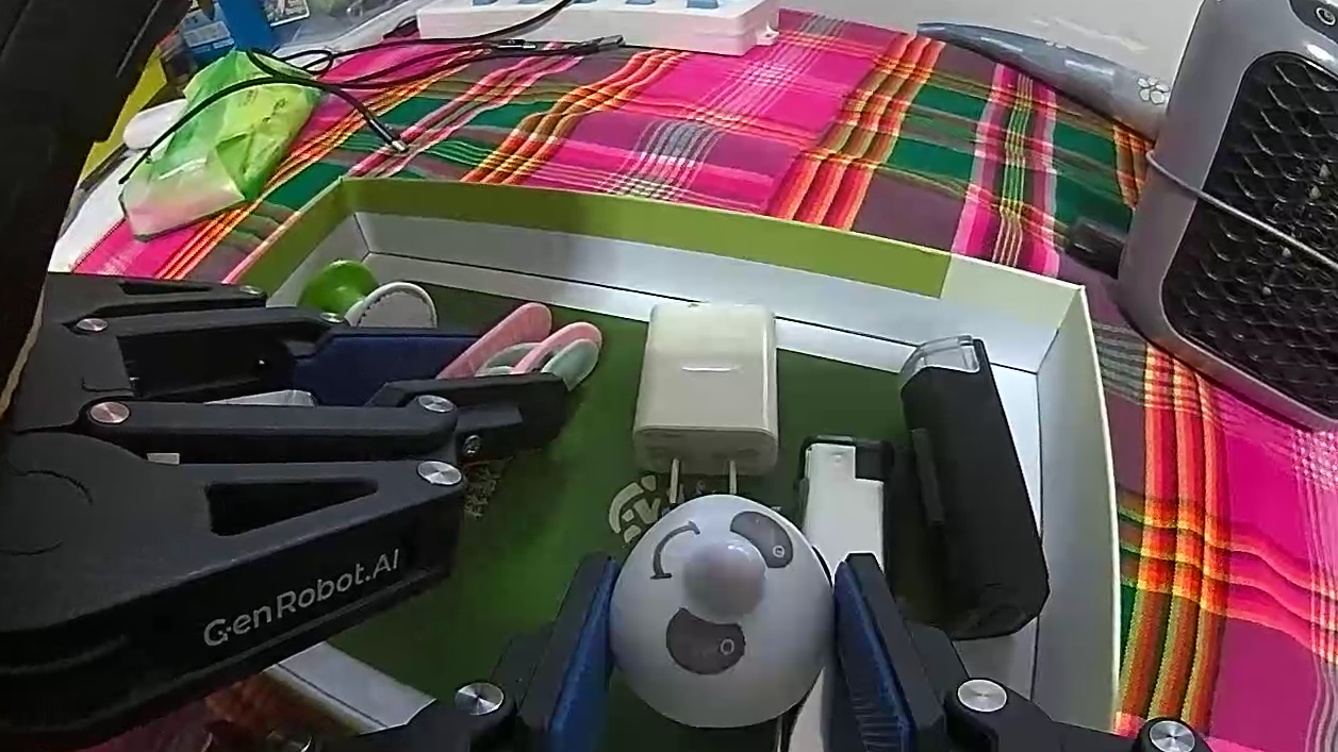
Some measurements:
Input: What would you say the width of the charger is? No need to be exact. Answer in a sentence.
Output: I'd estimate 3 centimeters.
Input: Camera distance of the lighter? No need to be exact. Answer in a sentence.
Output: It's roughly 14 centimeters from the lens.
Input: How far does the camera sit from the panda toy? No need to be exact. Tell me briefly.
Output: 10 centimeters or so.
